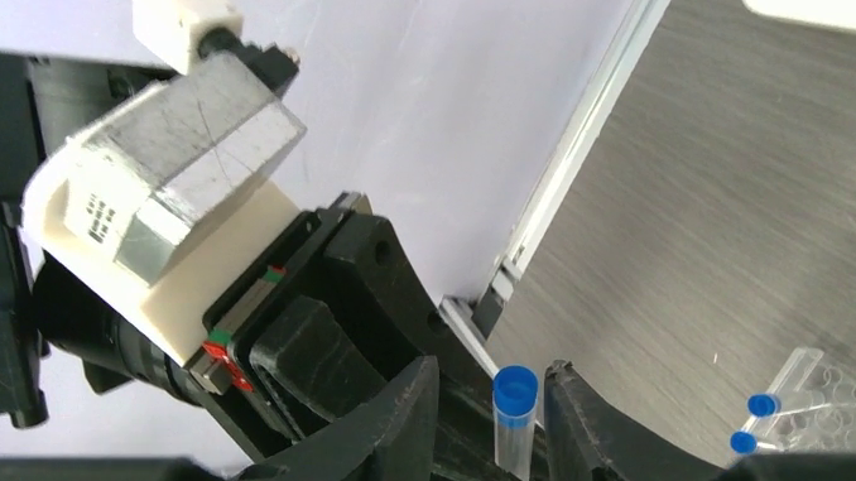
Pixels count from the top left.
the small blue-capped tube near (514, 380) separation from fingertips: 1.2 cm
